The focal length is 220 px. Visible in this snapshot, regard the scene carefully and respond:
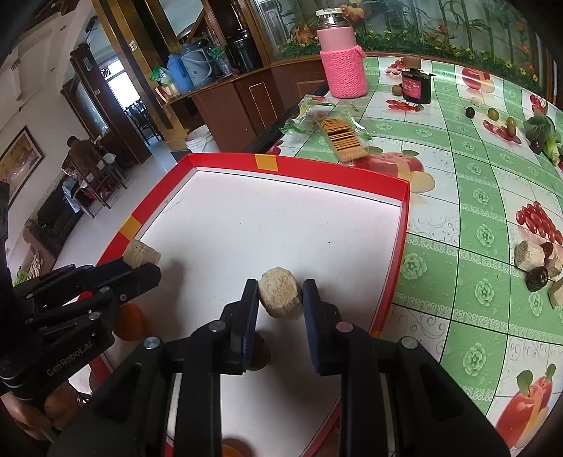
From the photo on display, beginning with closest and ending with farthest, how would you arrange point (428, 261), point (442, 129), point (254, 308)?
point (254, 308), point (428, 261), point (442, 129)

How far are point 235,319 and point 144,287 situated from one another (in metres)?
0.086

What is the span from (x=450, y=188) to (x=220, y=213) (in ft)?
0.758

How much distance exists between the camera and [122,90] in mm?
2642

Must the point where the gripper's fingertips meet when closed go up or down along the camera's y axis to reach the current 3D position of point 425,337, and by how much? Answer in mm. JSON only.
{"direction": "down", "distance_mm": 30}

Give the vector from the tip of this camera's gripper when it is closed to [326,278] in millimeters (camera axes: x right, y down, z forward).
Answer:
(31, -5, 14)

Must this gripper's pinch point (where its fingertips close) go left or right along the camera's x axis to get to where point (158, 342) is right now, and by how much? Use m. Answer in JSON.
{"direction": "left", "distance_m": 0.045}

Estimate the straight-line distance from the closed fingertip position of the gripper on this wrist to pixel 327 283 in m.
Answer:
0.034

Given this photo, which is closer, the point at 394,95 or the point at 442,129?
the point at 442,129

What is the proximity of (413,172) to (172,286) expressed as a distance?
0.839 feet

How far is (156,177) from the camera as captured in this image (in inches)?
87.44

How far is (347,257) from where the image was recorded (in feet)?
0.487

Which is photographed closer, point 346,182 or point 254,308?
point 254,308

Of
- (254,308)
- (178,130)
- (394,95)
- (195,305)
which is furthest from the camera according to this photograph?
(178,130)

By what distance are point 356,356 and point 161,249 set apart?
0.206 m

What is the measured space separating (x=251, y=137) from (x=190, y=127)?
0.771m

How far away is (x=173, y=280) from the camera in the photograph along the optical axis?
0.566 feet

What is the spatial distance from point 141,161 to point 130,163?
346 mm

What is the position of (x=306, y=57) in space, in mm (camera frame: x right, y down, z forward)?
(155, -978, 913)

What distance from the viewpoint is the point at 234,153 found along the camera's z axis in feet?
0.723

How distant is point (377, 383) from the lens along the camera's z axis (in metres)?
0.046

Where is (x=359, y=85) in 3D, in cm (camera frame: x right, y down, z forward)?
(14.7, -26.9, 31.3)

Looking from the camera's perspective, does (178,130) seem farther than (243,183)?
Yes

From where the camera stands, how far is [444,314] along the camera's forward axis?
10.5 centimetres

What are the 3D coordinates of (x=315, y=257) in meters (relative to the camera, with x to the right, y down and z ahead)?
(0.026, 0.019, 0.155)

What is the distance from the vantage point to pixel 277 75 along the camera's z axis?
107.1 cm

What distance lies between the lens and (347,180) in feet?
0.569
